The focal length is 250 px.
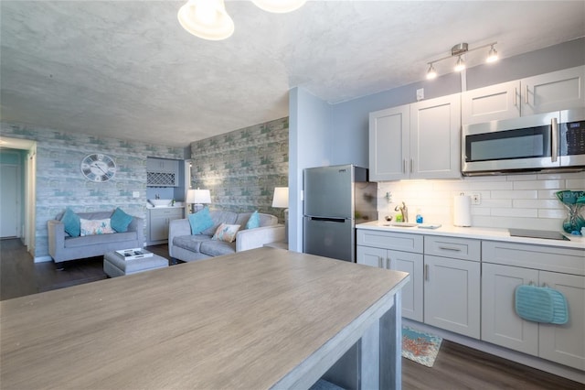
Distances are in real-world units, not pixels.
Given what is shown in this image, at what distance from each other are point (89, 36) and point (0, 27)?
0.59 meters

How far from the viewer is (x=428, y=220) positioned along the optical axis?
2.70 metres

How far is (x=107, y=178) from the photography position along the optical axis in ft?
18.0

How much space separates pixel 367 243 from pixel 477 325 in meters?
1.04

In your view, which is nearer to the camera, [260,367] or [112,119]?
[260,367]

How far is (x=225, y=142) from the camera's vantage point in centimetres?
532

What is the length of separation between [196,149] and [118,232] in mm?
2498

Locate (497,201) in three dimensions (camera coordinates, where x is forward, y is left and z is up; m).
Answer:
(2.33, -1.93, -0.06)

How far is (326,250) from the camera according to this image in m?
2.70

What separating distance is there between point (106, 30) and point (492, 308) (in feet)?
12.1

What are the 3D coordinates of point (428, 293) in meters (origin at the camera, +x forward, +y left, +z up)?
(2.19, -1.20, -0.87)

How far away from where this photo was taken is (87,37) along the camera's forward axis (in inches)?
80.0

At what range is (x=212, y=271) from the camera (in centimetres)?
119

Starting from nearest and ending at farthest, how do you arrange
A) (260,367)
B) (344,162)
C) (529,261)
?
(260,367)
(529,261)
(344,162)

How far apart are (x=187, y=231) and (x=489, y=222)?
14.2 feet

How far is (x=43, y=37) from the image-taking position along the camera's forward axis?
2.03 metres

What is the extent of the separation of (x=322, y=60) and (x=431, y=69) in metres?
1.07

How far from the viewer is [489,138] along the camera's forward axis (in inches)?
83.5

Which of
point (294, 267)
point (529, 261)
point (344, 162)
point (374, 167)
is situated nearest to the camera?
point (294, 267)

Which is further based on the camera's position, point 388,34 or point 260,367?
point 388,34

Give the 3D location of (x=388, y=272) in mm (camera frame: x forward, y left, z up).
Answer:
(1188, -458, -371)

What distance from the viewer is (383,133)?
272 centimetres

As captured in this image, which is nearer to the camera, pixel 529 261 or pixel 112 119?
pixel 529 261
